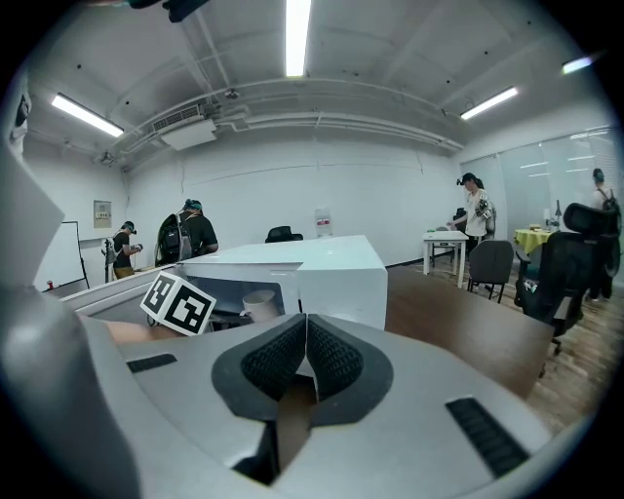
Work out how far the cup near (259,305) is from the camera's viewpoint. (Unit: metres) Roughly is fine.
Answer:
Roughly 0.3 meters
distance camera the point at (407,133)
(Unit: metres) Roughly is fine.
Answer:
Roughly 2.1 meters
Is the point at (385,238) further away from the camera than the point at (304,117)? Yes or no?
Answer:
Yes
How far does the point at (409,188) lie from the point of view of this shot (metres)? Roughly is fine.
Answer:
Roughly 2.7 meters
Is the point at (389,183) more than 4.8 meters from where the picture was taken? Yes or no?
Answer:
No
